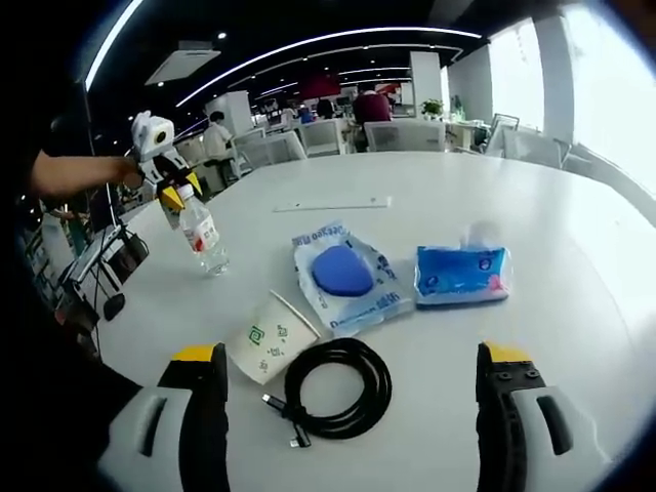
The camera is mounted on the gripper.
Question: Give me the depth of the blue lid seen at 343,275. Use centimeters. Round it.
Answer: 31

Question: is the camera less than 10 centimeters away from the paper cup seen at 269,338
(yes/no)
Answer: no

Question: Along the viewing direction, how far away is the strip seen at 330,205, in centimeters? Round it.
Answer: 55

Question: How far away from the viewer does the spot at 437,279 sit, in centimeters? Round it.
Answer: 26

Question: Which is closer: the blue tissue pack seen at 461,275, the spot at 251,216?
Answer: blue tissue pack seen at 461,275

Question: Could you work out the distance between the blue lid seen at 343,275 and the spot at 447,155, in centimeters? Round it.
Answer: 88

